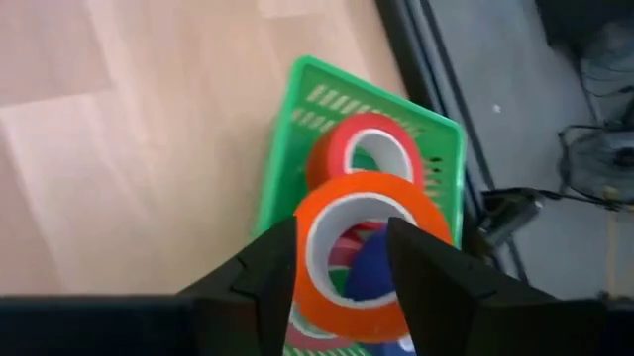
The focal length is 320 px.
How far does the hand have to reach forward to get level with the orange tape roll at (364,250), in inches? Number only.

0.7

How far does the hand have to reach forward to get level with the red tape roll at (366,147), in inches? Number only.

2.7

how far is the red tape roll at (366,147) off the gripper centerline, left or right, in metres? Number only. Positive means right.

+0.015

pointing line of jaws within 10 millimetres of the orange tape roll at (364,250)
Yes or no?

No.

